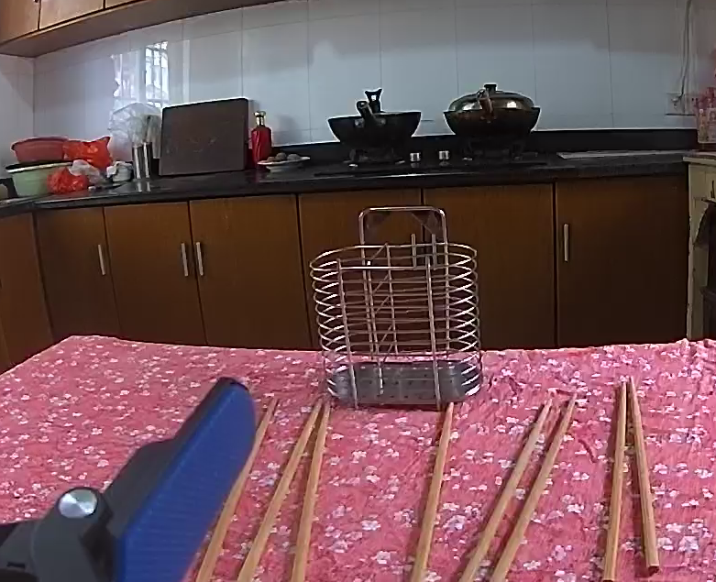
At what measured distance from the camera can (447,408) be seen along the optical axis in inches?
18.63

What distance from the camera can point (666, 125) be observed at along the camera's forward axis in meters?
1.808

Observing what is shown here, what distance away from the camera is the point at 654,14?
1.710 m

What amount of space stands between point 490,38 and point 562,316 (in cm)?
107.2

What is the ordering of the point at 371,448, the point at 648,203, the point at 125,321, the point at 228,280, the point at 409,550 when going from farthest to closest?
the point at 125,321, the point at 228,280, the point at 648,203, the point at 371,448, the point at 409,550

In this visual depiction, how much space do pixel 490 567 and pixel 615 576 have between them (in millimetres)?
68

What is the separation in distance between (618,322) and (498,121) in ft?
2.333

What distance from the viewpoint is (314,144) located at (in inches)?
84.01

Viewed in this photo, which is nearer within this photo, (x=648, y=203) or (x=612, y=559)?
(x=612, y=559)

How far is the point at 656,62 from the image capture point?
1.757m

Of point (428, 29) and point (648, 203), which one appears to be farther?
point (428, 29)

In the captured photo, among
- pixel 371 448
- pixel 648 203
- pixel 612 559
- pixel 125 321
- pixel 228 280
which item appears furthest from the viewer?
pixel 125 321

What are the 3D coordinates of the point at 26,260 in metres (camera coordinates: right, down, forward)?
(-1.270, -0.071, 1.861)

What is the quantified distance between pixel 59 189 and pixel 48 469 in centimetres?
206.5

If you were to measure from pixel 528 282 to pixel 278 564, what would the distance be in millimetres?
1360

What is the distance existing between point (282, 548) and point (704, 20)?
7.335ft

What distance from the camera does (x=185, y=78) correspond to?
2.201 metres

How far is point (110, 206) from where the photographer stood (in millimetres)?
1784

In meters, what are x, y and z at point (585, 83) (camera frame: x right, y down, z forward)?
(0.817, -0.761, 1.846)

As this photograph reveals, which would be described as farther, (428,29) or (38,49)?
(38,49)

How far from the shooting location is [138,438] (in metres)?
0.457

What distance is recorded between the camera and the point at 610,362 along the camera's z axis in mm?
520

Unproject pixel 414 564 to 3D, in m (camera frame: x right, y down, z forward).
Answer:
(0.024, 0.154, 0.290)
